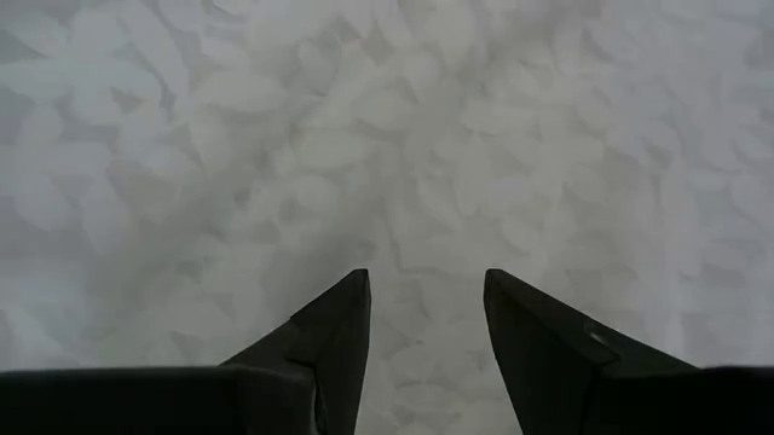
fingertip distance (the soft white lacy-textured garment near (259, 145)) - 2.8 in
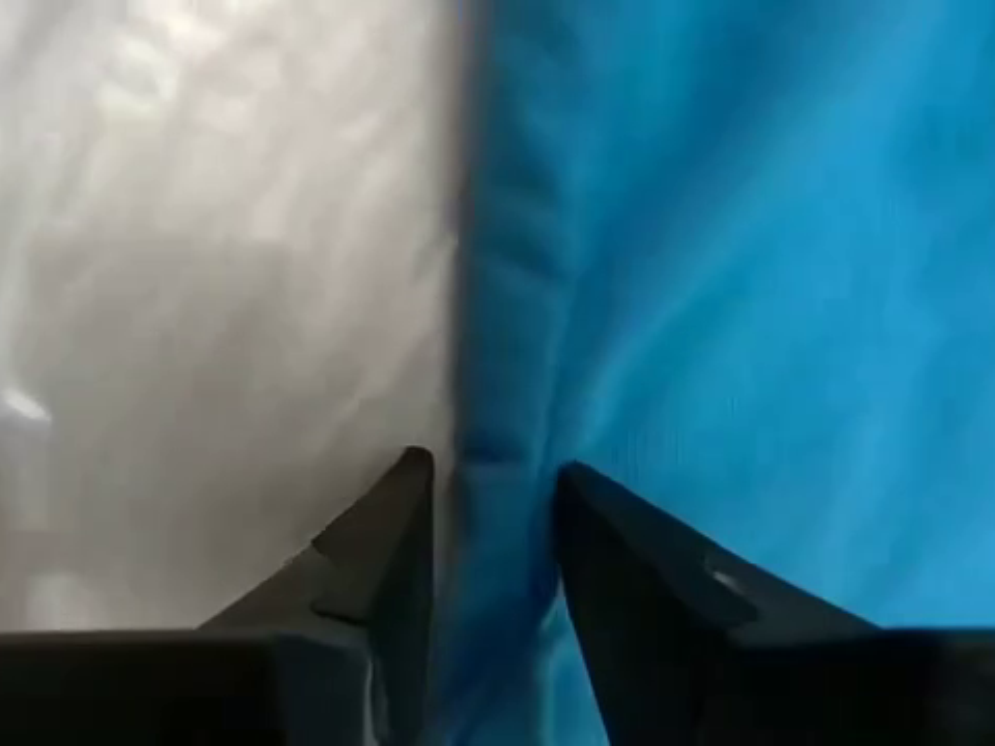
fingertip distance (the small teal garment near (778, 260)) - 2.5 in
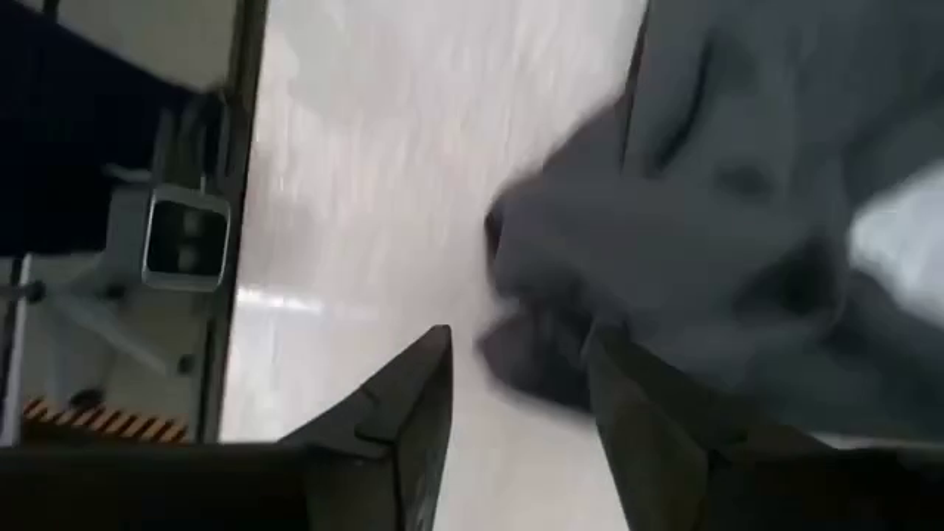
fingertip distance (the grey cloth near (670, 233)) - 3.8 in
